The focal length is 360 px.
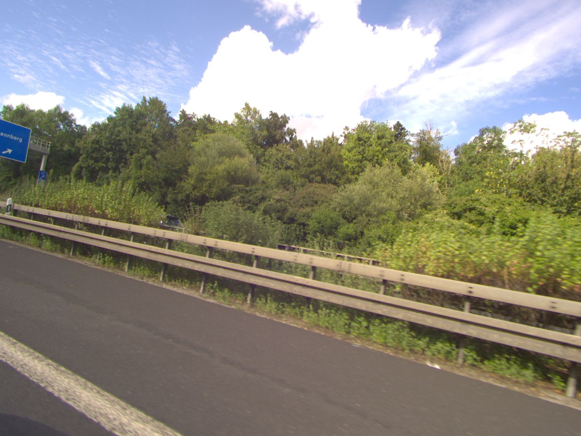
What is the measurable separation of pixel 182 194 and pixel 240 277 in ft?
93.3

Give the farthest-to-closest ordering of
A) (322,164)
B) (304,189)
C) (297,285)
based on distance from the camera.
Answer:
(322,164) → (304,189) → (297,285)

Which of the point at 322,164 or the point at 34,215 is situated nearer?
the point at 34,215

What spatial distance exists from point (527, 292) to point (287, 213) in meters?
23.6

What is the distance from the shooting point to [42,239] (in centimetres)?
1173

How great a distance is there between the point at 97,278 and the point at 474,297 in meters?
6.98

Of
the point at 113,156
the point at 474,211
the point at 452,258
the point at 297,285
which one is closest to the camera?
the point at 452,258

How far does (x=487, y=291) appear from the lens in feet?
17.2

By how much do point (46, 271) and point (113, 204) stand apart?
3.23 meters

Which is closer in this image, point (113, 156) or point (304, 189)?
point (304, 189)

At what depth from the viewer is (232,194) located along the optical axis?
32.7 meters

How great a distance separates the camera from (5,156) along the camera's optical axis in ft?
132

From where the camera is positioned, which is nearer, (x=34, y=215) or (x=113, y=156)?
(x=34, y=215)

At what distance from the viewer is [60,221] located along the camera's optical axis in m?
12.0

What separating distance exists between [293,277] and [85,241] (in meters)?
6.01

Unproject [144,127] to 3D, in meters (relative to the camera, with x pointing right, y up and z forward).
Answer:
(-17.93, 10.63, 43.92)

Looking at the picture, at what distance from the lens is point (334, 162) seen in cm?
3701

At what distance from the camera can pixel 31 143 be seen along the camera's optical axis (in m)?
49.6

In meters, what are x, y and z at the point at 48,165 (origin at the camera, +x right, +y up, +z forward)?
(-36.32, 7.55, 53.45)

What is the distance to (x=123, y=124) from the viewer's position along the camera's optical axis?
41648 mm

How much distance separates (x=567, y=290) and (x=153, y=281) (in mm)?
7812

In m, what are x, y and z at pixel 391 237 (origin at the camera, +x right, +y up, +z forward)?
(6.89, -1.31, 24.50)

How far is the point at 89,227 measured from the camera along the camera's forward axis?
10.5 metres
